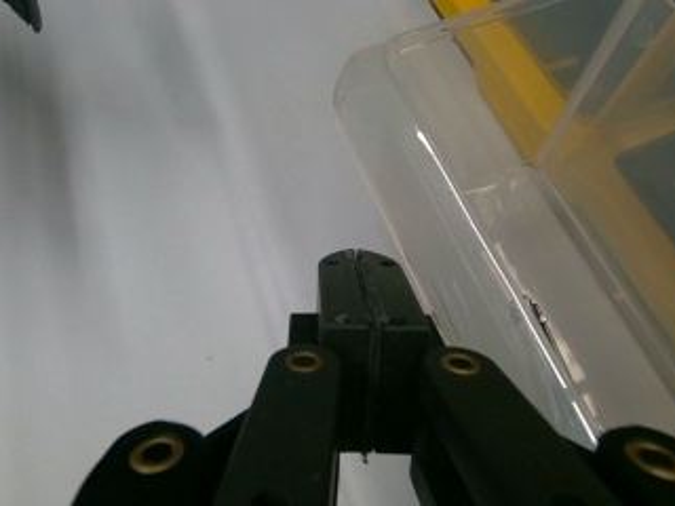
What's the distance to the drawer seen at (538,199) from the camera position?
20.5cm
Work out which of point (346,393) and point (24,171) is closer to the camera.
Point (346,393)
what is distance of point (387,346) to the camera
8.0cm
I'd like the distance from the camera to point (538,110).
19.8cm
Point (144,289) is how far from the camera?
18.8cm
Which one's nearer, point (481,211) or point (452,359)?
Point (452,359)
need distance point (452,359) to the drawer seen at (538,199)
15.1cm
